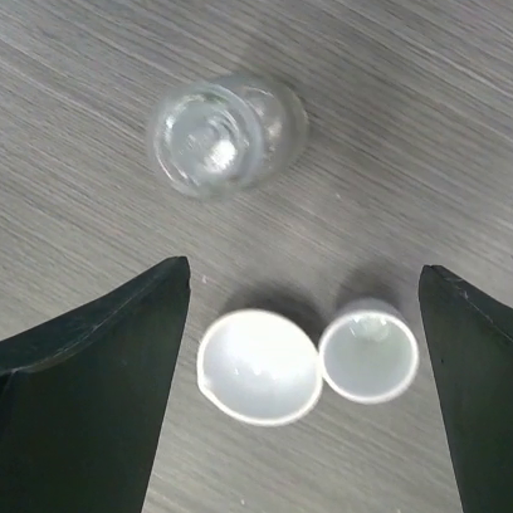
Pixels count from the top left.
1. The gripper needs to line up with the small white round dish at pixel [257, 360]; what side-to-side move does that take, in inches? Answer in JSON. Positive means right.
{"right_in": -1.0}
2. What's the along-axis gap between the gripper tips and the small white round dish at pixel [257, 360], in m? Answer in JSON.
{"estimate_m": 0.024}
